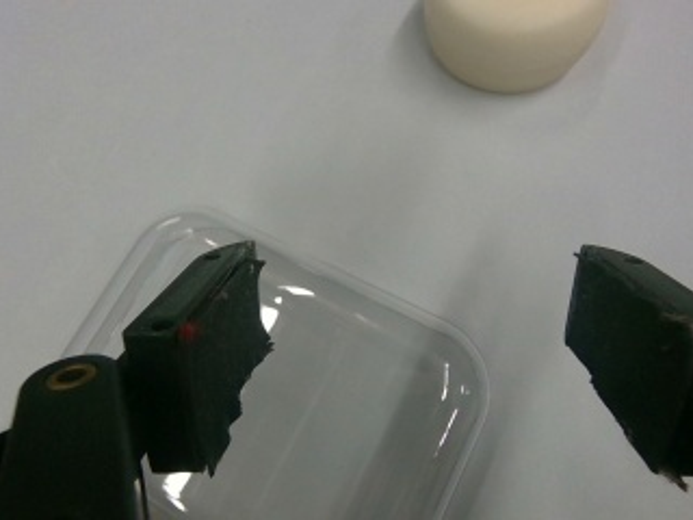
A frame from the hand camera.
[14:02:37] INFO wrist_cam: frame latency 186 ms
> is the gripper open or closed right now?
open
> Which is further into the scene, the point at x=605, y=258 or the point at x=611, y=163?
the point at x=611, y=163
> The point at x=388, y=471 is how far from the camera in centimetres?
~15.3 centimetres
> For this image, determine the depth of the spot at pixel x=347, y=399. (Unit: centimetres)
~16.2 centimetres
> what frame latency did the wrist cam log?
the log shows a frame latency of 186 ms.
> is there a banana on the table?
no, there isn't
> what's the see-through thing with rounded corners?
it looks like a clear plastic tray or container.
